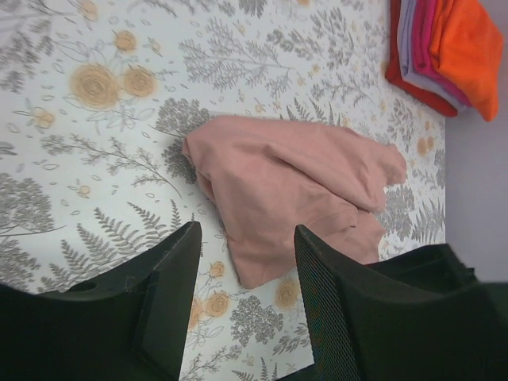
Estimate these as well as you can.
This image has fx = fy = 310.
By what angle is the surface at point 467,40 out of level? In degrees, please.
13
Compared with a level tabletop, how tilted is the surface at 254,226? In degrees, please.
55
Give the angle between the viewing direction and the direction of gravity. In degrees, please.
37
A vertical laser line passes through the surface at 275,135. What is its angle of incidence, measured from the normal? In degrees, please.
38
